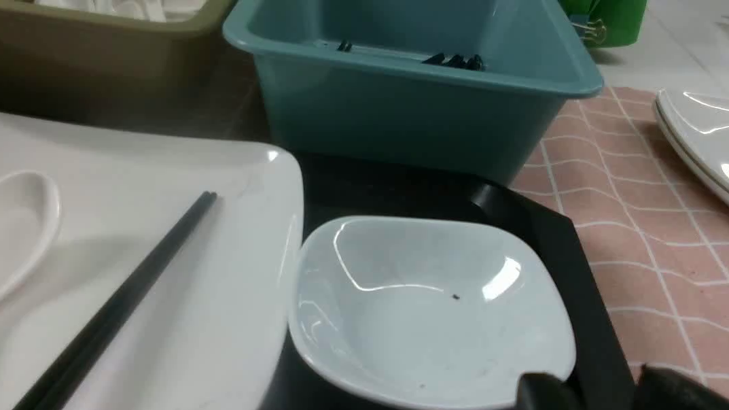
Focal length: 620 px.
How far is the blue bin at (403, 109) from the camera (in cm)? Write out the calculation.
Actual size ≈ 19.4 cm
Edge pixels: (262, 92), (598, 92)
Size in the image = 598 − 262 = 336 px
Depth = focal length × actual size ÷ size in the image = 620 × 19.4 ÷ 336 = 35.8 cm
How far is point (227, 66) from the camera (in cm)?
53.6
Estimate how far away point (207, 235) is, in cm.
34.9
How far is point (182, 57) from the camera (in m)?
0.38
